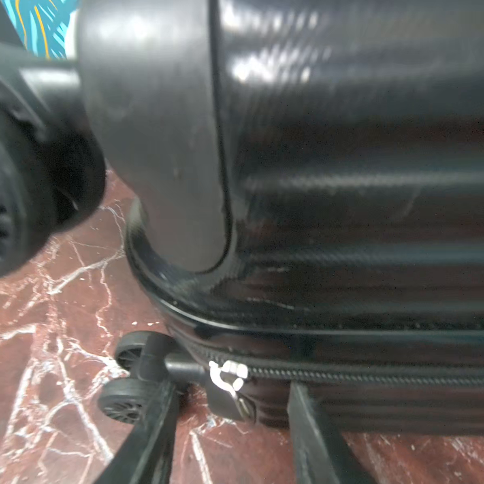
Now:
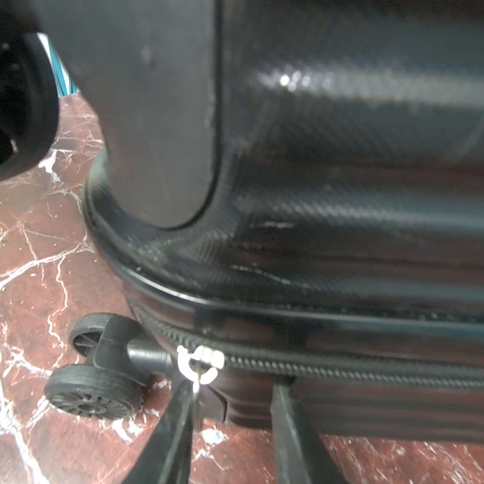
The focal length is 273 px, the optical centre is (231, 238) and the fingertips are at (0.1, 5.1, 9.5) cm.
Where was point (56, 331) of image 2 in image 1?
[103, 324]
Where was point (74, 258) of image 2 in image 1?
[114, 264]
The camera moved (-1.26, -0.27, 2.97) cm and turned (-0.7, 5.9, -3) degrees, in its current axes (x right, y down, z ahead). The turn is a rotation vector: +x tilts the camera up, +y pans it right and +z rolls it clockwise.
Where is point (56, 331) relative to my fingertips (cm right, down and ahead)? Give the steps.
Match in image 1: (103, 324)
Lens distortion: small
Without the rotation = (103, 324) rotated by (0.7, -5.9, 3) degrees = (63, 317)
Shift in y = 317 − 331 = -14 px
Pixels from centre = 317 − 238 = 79 px
Depth = (focal length × move down − pixels from centre × move ahead) ÷ shift = (273 × (-0.27) − 79 × 2.97) ÷ (-14) = (-73.71 − 234.63) ÷ (-14) = -308.34 ÷ (-14) = 22.0 cm
Right of the camera ≈ -14.1 cm
Down from the camera ≈ 7.1 cm
From the fingertips = (right, down, depth) − fingertips = (-14.1, 7.1, 22.0) − (0.1, 5.1, 9.5) = (-14.2, 2.0, 12.5) cm
Between the fingers? no
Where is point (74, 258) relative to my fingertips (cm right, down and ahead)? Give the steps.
Match in image 1: (114, 264)
Lens distortion: small
Without the rotation = (114, 264) rotated by (0.7, -5.9, 3) degrees = (78, 255)
Shift in x = 78 − 74 = 4 px, too small to triangulate
Depth ≈ 26.5 cm
Right of the camera ≈ -15.3 cm
Down from the camera ≈ 1.8 cm
From the fingertips = (right, down, depth) − fingertips = (-15.3, 1.8, 26.5) − (0.1, 5.1, 9.5) = (-15.4, -3.3, 17.0) cm
Between the fingers? no
